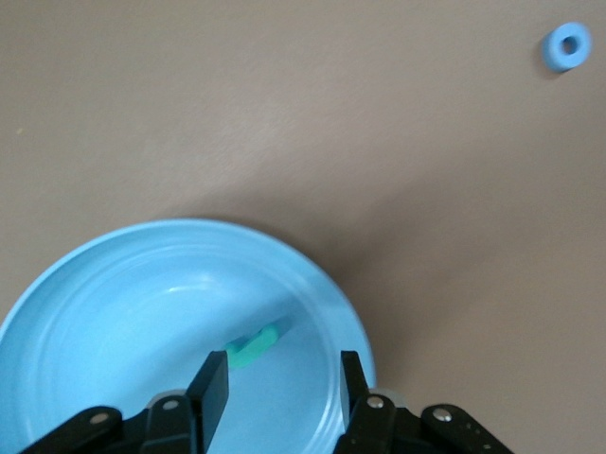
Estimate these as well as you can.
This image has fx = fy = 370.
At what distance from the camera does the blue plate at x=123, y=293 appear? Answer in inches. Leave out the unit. 7.8
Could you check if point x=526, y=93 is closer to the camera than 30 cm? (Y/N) Y
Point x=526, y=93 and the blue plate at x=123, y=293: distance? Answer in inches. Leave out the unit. 10.2
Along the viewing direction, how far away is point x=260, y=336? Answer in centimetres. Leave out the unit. 20.4
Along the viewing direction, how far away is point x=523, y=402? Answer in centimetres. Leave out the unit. 23.6
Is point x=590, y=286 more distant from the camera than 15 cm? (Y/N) Y
